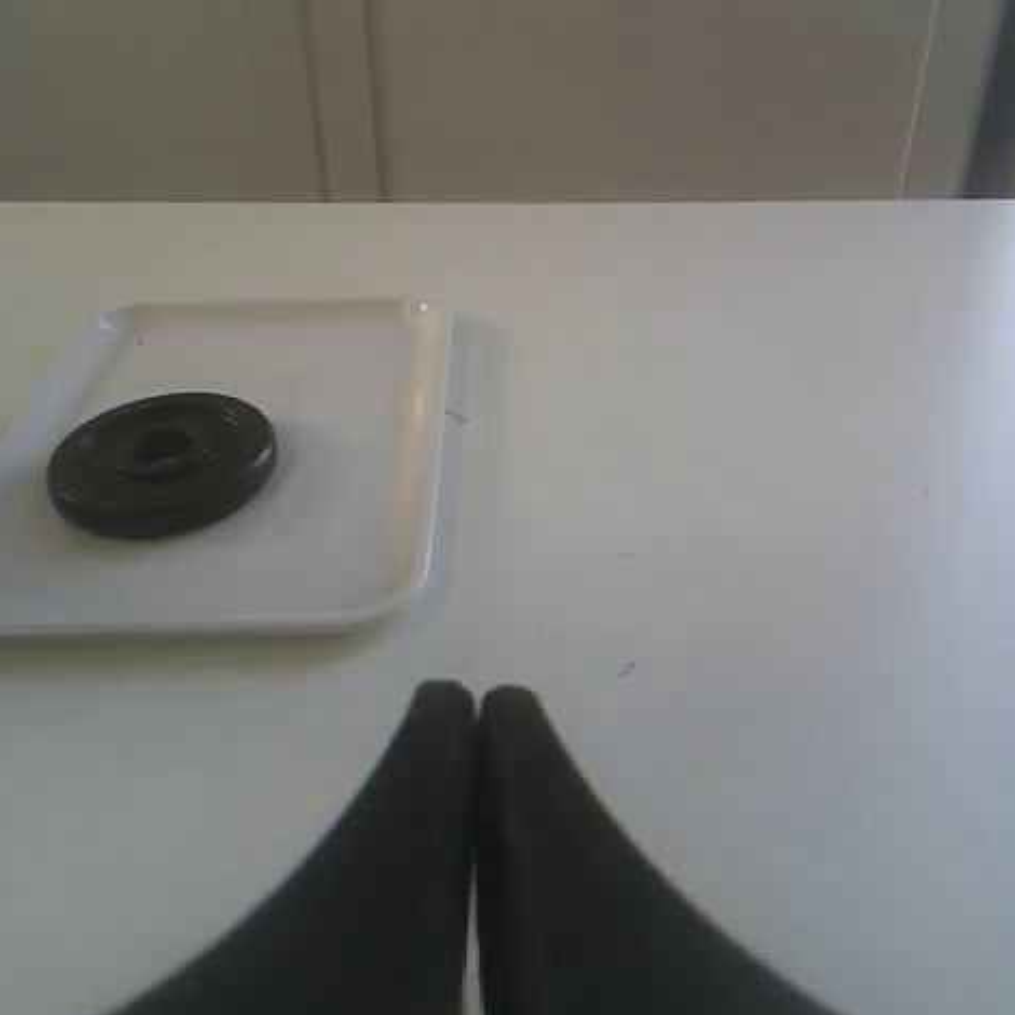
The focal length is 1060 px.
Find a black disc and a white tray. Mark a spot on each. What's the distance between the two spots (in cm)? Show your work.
Black disc: pixel (160, 465), depth ~ 42.0 cm
White tray: pixel (329, 549), depth ~ 39.7 cm
Gap across the image ~ 7.6 cm
Depth gap = 42.0 - 39.7 = 2.3 cm
Total distance = sqrt(gap across the image**2 + depth gap**2) = sqrt(7.6**2 + 2.3**2) = 7.9 cm
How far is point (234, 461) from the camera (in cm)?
42.6
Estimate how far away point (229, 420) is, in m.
0.450
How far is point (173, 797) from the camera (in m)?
0.307
